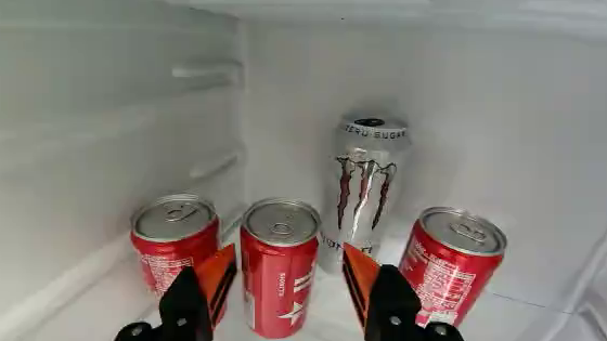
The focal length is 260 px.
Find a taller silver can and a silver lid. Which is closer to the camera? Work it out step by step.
Taller silver can: pixel (365, 189), depth ≈ 20.9 cm
Silver lid: pixel (175, 220), depth ≈ 17.3 cm
Compare the depths: 17.3 < 20.9
Answer: silver lid
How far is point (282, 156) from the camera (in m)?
0.296
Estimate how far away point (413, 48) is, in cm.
21.3
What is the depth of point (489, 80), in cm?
20.5
